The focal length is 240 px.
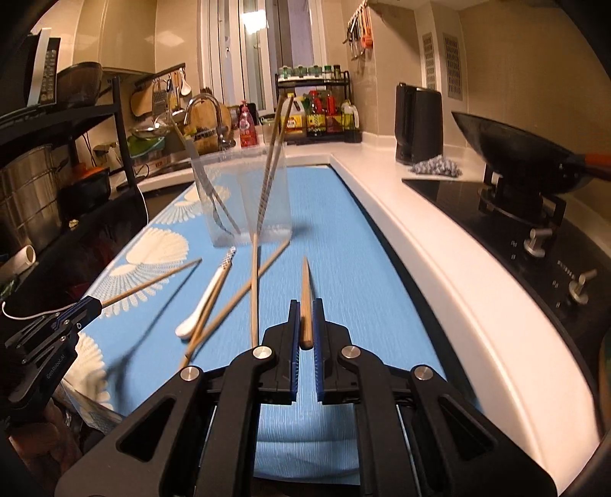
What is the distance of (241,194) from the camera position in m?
0.34

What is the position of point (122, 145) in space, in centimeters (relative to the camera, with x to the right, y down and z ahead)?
(-72.9, -41.8, 64.8)

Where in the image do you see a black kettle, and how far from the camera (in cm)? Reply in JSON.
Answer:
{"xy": [418, 122], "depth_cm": 52.1}

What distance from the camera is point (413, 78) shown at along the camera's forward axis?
0.71 m

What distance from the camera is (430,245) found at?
245mm

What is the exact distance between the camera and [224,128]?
43.10 inches

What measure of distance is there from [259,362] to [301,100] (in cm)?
127.4

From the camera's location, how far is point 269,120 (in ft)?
3.90

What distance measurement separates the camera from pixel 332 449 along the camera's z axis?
13.2 cm

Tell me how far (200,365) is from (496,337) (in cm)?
26.2

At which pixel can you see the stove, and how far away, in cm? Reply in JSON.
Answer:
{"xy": [477, 199], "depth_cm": 35.8}

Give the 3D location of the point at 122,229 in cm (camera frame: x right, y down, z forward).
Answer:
(-83.9, -9.3, 83.0)

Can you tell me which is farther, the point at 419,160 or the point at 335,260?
the point at 419,160

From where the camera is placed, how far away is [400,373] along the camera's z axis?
7.1 cm

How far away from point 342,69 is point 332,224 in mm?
1173

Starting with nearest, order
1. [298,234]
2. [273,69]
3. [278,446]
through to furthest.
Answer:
[278,446]
[298,234]
[273,69]

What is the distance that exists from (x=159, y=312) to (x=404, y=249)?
1.065 feet

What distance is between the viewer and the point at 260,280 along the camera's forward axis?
30.0cm

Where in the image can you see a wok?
(515, 152)

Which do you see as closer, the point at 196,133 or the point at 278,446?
the point at 278,446
